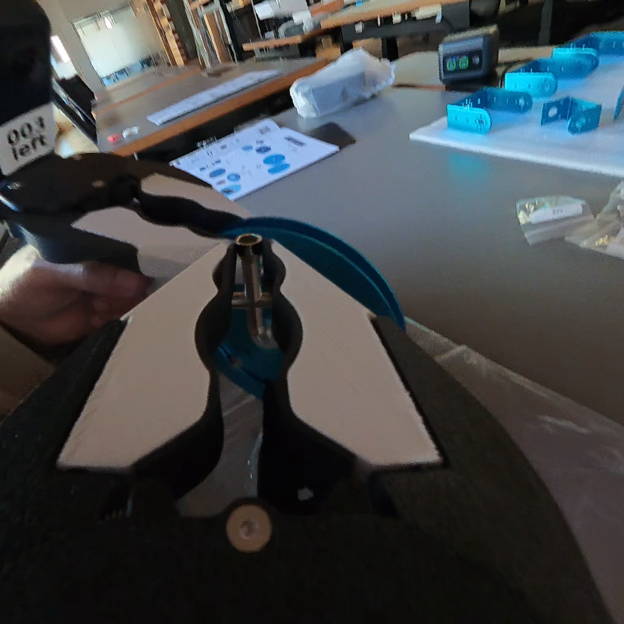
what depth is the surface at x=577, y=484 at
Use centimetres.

18.7 cm

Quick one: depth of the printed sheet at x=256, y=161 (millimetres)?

587 mm

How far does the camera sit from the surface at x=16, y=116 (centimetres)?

16.6 cm

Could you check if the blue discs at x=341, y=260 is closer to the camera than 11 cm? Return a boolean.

false

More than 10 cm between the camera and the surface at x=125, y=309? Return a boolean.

true

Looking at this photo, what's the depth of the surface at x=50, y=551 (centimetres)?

4.7 cm

